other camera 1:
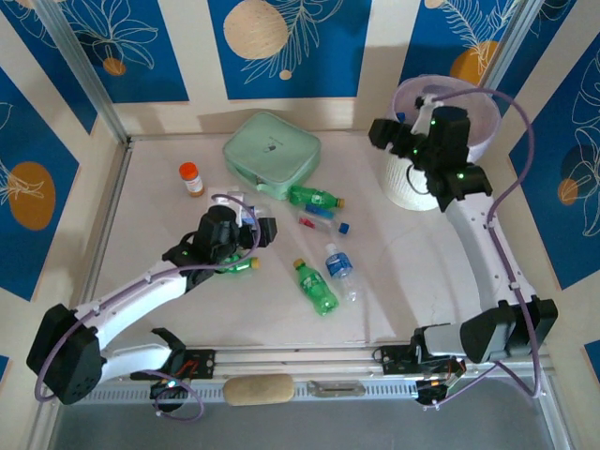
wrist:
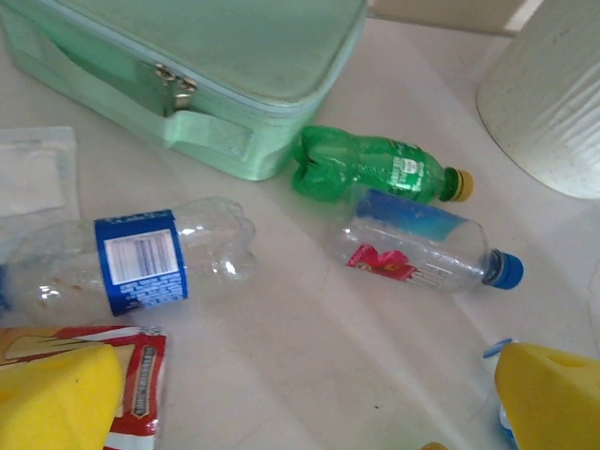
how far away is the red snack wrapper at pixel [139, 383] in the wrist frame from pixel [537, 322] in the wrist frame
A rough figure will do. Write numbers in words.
Thirteen inches

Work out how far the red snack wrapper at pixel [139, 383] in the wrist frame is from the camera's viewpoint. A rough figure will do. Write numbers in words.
Seven inches

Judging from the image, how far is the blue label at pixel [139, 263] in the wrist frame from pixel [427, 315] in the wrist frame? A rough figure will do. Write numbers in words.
Nine inches

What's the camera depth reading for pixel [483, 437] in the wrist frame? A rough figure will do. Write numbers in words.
Ten inches

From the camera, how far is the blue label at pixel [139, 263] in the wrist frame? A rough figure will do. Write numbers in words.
Eight inches

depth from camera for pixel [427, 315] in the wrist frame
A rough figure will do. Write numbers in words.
Twelve inches

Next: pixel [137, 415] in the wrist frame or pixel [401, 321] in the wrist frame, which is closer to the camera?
Pixel [137, 415] in the wrist frame

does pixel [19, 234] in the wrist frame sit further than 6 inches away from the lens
Yes

